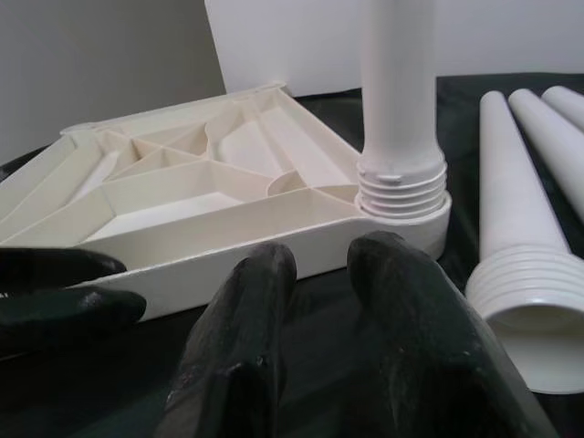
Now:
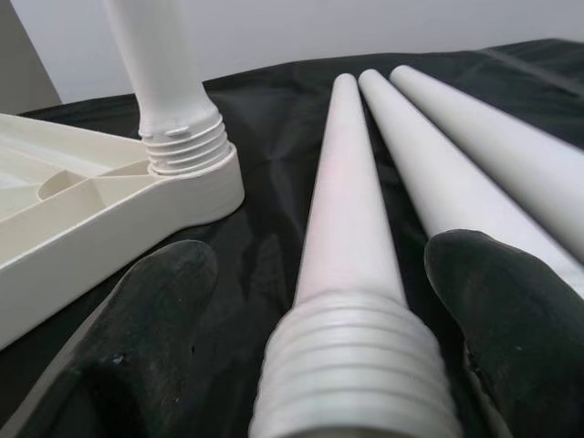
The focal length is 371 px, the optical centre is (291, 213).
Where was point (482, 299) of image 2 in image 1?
on the gripper
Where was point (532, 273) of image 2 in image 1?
on the gripper
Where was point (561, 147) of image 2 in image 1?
out of view
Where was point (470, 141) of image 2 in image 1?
out of view
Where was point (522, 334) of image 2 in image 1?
on the gripper
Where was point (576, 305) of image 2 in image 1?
on the gripper
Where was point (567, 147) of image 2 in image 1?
out of view
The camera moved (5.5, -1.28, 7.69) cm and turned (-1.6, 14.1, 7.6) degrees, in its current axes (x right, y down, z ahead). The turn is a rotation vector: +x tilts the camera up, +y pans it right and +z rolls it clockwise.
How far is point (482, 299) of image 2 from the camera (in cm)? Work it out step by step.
Match in image 1: it moves with the camera, so can't triangulate
Depth ≈ 7.6 cm
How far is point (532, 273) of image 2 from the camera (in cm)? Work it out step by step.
Match in image 1: it moves with the camera, so can't triangulate
Depth ≈ 7.0 cm
